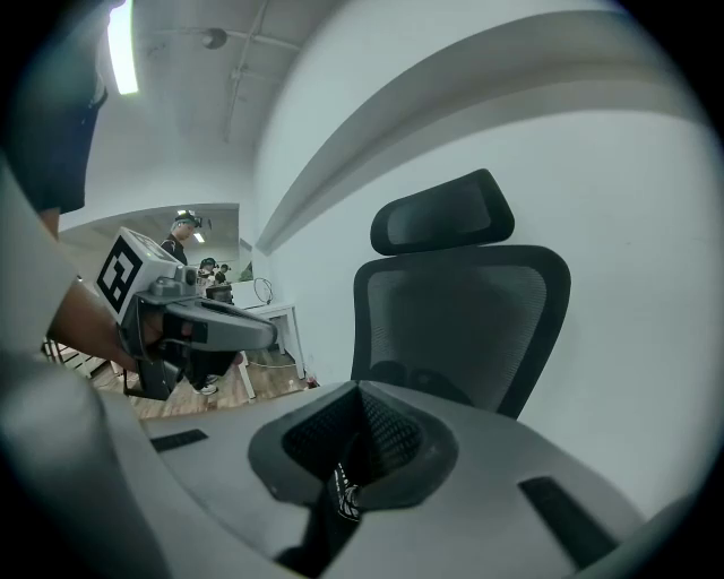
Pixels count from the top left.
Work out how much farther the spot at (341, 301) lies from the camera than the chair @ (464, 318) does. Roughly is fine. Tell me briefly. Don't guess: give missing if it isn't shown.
Approximately 51 centimetres.

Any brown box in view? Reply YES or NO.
NO

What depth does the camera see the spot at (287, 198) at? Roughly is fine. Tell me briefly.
Depth: 89 centimetres.

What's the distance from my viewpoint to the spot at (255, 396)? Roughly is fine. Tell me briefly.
Roughly 118 centimetres.

